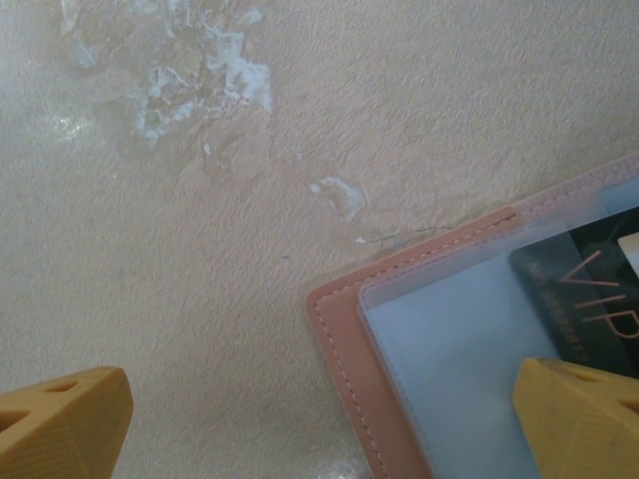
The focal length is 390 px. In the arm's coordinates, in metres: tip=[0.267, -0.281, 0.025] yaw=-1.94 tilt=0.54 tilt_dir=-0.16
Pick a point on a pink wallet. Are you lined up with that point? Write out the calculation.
Pink wallet: at (380, 423)
Going straight down, the gripper lands at: (323, 368)
Offset right in the image ≈ 0.015 m
Offset up in the image ≈ -0.014 m
Image right, in the arm's axes = (cos(yaw), sin(yaw)) = (cos(-1.94), sin(-1.94)) = (-0.361, -0.933)
Image up, in the arm's axes = (-sin(yaw), cos(yaw)) = (0.933, -0.361)
Move = offset right × image right + offset up × image up = 0.015 × (-0.361, -0.933) + (-0.014) × (0.933, -0.361) = (-0.018, -0.009) m
Target = tip + move = (0.267, -0.281) + (-0.018, -0.009) = (0.249, -0.290) m
Distance to move = √((-0.018)² + (-0.009)²) = 0.02012 m
Lined up (within 0.02 m)? 0.02012 ≥ 0.02, so no
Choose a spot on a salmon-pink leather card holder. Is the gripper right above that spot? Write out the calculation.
Salmon-pink leather card holder: at (426, 331)
Going straight down, the gripper lands at: (323, 368)
Offset right in the image ≈ 0.026 m
Offset up in the image ≈ 0.010 m
Image right, in the arm's axes = (cos(yaw), sin(yaw)) = (cos(-1.94), sin(-1.94)) = (-0.361, -0.933)
Image up, in the arm's axes = (-sin(yaw), cos(yaw)) = (0.933, -0.361)
Move = offset right × image right + offset up × image up = 0.026 × (-0.361, -0.933) + 0.010 × (0.933, -0.361) = (0.000, -0.028) m
Target = tip + move = (0.267, -0.281) + (0.000, -0.028) = (0.267, -0.309) m
Distance to move = √(0.000² + (-0.028)²) = 0.028 m
Lined up (within 0.02 m)? 0.028 ≥ 0.02, so no
